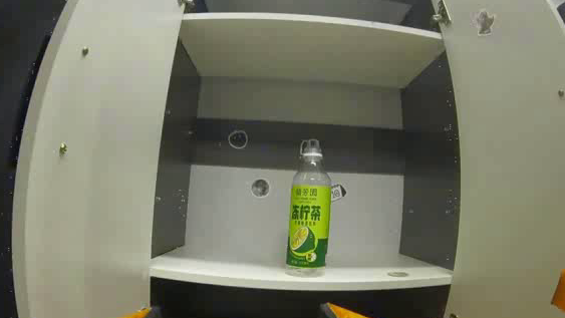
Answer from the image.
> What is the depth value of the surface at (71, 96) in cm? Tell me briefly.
Close to 19.7 cm.
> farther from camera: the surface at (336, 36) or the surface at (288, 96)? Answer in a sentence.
I'd go with the surface at (288, 96).
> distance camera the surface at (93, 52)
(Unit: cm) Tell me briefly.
22.0 cm.
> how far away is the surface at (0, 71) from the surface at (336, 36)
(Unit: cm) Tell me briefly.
Around 80.6 cm.
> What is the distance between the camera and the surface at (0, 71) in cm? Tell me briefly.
Maybe 56.3 cm.
